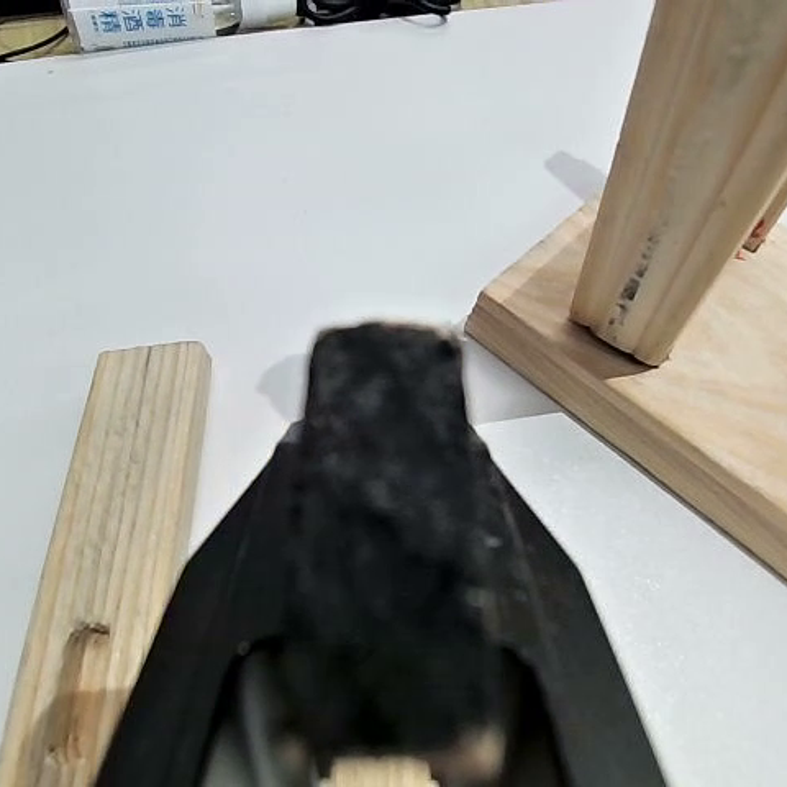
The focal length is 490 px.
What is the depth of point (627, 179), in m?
0.127
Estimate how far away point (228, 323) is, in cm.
20.7
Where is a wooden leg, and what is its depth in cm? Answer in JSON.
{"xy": [740, 86], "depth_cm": 9.5}
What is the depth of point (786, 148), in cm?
10.0
